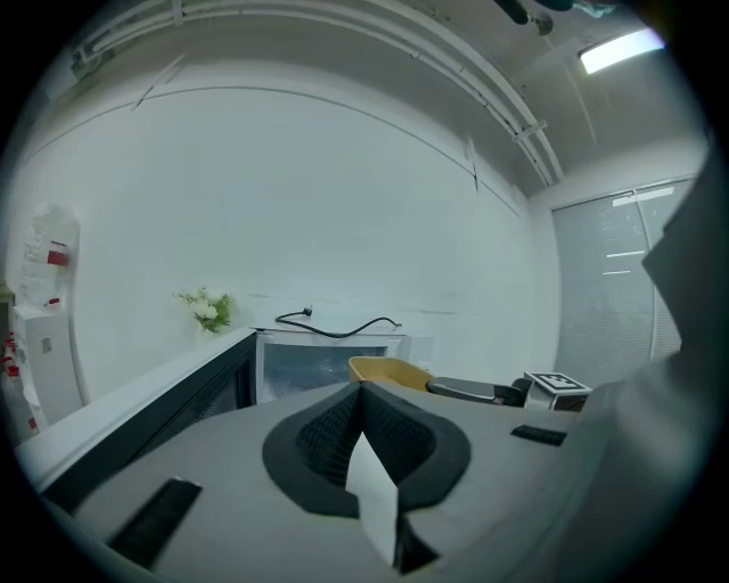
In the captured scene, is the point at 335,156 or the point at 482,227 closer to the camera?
the point at 335,156

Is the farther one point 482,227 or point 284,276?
point 482,227

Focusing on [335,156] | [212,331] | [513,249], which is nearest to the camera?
[212,331]

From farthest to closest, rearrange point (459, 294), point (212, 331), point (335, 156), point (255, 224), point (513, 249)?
point (513, 249)
point (459, 294)
point (335, 156)
point (255, 224)
point (212, 331)

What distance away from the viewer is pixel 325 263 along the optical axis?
0.69 m

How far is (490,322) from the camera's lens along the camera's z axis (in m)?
1.10

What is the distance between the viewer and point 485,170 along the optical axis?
4.259ft

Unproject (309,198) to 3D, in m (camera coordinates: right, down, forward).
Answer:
(-0.244, -0.407, 0.679)

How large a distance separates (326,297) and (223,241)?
1.558 feet

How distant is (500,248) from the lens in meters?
1.23

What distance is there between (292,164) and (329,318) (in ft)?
2.37

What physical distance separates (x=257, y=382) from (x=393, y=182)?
102.9 cm

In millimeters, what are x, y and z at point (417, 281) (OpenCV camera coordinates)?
(268, -50, 856)

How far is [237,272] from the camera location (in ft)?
1.87

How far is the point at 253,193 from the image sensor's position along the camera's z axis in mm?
593

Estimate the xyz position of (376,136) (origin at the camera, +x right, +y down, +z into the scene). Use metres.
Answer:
(0.069, -0.936, 0.824)

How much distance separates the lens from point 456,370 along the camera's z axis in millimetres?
941

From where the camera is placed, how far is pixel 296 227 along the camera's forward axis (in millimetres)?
658

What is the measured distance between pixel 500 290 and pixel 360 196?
4.194 feet

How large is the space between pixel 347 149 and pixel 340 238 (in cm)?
52.2

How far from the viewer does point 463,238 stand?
1023 mm

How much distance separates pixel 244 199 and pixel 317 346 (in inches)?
26.44

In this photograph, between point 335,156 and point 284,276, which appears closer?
point 284,276
